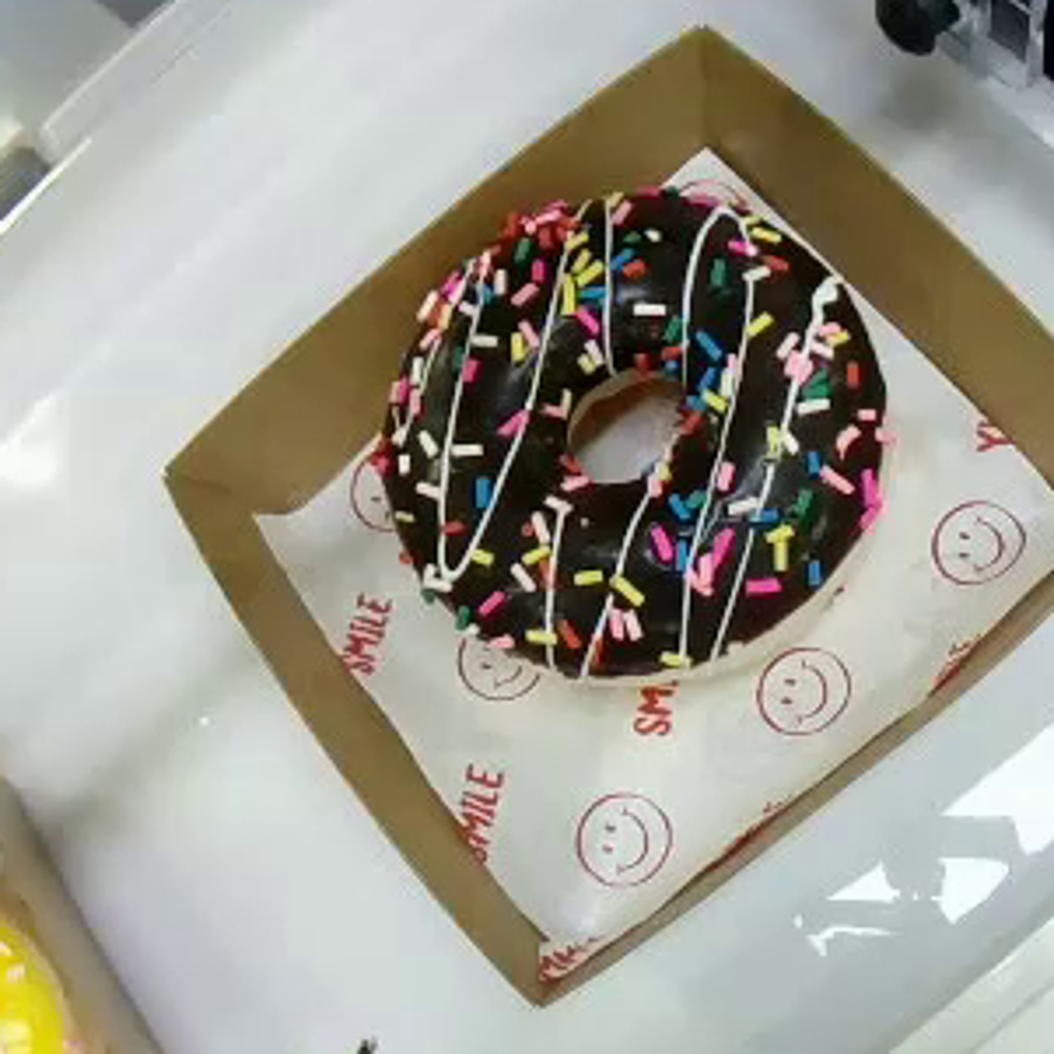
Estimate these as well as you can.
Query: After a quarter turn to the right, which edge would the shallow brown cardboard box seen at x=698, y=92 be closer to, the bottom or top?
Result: bottom
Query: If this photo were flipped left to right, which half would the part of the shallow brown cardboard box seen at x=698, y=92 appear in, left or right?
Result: left
